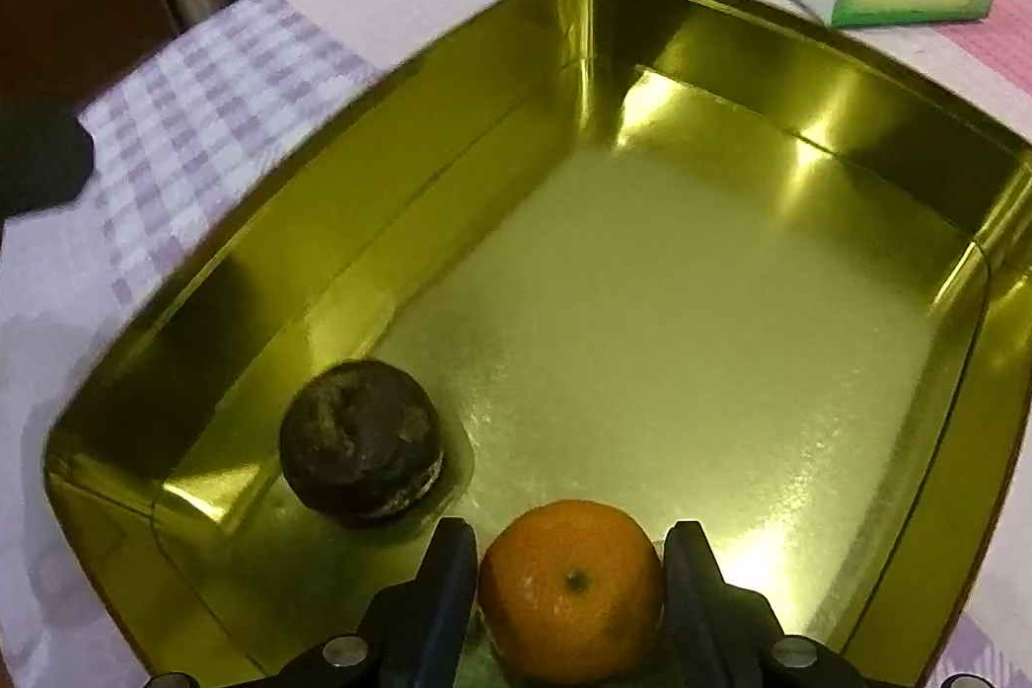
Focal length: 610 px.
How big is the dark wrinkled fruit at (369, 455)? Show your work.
Real size ≈ 3.8 cm
Opposite edges: (312, 380), (410, 508)
Size in pixels = √((410 - 312)² + (508 - 380)²) = 161 px
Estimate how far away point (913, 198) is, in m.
0.177
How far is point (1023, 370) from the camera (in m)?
0.104
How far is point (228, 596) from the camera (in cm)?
13.6
